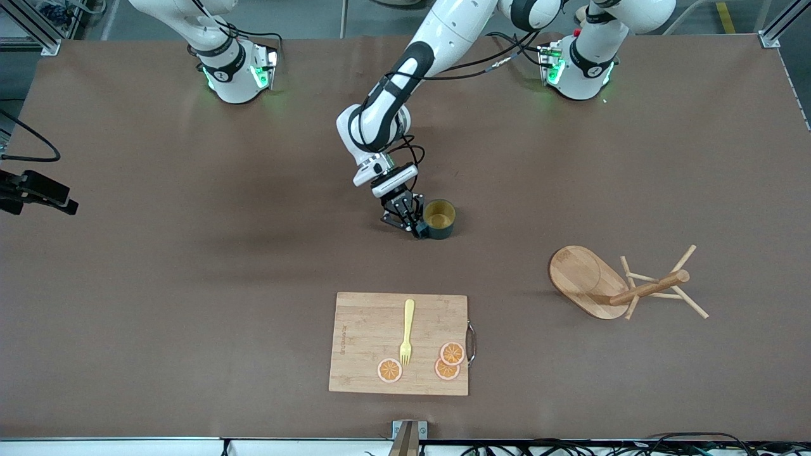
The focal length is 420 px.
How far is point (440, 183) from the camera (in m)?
1.184
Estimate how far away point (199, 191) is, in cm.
118.7
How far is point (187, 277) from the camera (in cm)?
110.0
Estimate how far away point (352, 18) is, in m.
2.450
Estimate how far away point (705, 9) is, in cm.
247.3
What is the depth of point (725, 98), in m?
1.273
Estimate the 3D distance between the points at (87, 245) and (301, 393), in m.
0.719
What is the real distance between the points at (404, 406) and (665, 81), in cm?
123.8
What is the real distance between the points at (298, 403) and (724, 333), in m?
1.051
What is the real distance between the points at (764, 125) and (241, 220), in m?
1.547
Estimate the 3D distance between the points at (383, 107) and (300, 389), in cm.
68.1
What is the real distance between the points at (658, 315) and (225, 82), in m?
1.335
